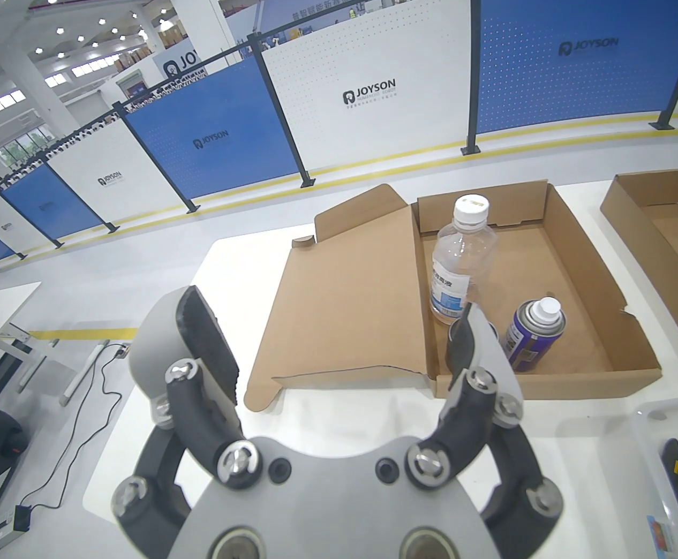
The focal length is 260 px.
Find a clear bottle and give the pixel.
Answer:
(459, 263)

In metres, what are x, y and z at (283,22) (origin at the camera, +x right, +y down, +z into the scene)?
(-0.465, -2.164, 2.085)

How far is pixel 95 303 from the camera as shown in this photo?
2.137 meters

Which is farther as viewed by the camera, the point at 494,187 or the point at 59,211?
the point at 59,211

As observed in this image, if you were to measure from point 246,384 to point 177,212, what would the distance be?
10.541ft

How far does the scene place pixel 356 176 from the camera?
7.561 ft

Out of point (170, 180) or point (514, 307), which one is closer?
point (514, 307)

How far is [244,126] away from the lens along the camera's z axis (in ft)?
7.275

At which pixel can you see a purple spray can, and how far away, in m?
(531, 333), 0.240 m

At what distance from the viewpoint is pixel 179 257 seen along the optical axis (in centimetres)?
225.5

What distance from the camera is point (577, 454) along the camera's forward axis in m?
0.238

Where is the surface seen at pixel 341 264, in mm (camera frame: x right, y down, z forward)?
(5, -25, 452)

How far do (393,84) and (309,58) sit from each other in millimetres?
640

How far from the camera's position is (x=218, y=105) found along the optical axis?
2.112 meters

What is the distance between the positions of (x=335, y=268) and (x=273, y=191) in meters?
2.348

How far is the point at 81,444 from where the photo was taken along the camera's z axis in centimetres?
124.2

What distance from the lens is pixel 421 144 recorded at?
2.211 metres

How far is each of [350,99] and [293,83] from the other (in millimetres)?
455

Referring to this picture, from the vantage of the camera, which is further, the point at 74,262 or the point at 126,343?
the point at 74,262
